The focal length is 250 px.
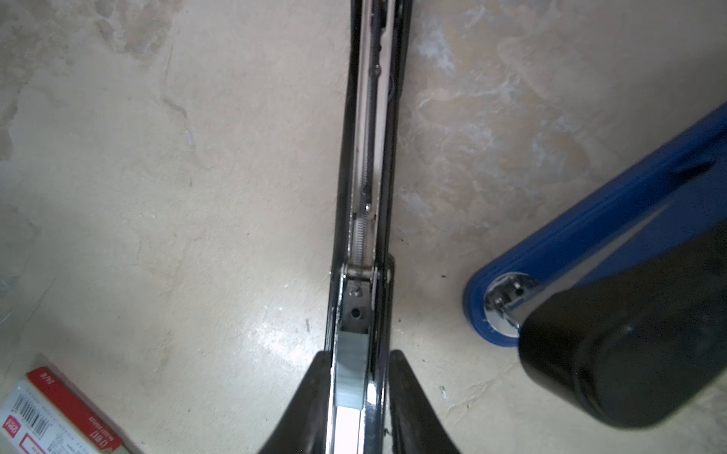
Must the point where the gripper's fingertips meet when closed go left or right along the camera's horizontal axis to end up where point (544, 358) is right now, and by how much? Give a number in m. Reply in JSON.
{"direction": "right", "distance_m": 0.056}

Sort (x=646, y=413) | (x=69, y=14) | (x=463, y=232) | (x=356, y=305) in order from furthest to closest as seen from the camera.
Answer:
(x=69, y=14)
(x=463, y=232)
(x=356, y=305)
(x=646, y=413)

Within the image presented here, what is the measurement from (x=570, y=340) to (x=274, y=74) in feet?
0.532

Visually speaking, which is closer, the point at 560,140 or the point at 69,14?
the point at 560,140

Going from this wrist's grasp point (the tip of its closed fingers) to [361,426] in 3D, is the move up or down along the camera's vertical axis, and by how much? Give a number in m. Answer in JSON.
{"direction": "down", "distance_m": 0.030}

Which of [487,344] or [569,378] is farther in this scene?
[487,344]

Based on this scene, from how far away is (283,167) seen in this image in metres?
0.138

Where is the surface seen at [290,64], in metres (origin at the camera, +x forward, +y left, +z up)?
(0.136, 0.037, 0.079)

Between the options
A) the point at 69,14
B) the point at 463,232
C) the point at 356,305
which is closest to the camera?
the point at 356,305

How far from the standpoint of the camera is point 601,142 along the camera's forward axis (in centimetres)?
12.0

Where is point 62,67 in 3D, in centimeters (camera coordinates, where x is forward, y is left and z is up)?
(15.2, 17.7, 8.8)

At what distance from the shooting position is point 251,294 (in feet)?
0.470

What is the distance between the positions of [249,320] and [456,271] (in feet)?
0.379

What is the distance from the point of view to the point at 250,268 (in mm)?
143

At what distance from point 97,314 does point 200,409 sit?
84 mm

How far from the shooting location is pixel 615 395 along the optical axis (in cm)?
6.2

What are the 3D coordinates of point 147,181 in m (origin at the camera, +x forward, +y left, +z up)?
(0.148, 0.123, 0.023)

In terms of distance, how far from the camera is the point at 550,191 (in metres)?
0.123

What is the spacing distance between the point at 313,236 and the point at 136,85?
131 mm

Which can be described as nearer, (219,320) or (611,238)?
(611,238)

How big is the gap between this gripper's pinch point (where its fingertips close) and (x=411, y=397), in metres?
0.029

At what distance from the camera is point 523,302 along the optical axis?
10.4 centimetres

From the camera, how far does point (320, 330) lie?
0.139 meters

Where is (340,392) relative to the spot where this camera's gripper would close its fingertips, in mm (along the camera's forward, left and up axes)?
(10, 7, -14)

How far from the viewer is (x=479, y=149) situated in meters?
0.126

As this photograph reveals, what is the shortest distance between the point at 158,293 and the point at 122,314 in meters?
0.028

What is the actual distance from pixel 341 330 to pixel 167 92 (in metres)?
0.155
